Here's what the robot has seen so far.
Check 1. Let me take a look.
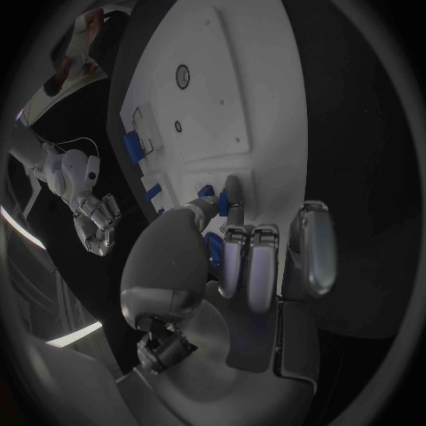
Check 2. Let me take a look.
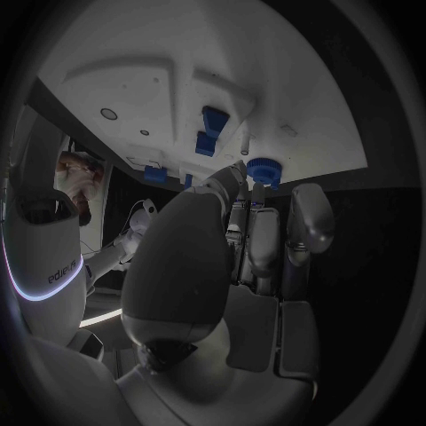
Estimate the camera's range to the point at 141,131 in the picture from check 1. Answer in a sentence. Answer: I'd say 6.9 inches.
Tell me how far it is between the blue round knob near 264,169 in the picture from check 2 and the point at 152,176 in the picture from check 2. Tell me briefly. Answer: 10.1 inches or so.
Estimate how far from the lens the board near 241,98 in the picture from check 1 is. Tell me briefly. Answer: Depth: 3.2 inches.
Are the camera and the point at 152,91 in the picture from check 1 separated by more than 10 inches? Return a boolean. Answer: false
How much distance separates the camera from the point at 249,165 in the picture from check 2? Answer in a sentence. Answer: That's 7.0 inches.
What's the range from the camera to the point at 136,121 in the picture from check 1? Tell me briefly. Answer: Somewhere near 6.6 inches.
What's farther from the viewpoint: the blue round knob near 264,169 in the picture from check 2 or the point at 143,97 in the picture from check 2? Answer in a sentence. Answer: The blue round knob near 264,169 in the picture from check 2, it's more distant.
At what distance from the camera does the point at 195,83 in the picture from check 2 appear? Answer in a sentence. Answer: It's 2.6 inches away.
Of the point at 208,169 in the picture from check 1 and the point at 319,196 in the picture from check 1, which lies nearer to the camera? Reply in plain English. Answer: Should be the point at 319,196 in the picture from check 1.
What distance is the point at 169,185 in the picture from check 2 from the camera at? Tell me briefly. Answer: Around 21.8 inches.
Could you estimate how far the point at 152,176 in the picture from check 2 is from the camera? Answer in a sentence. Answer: The camera is 10.8 inches from the point at 152,176 in the picture from check 2.
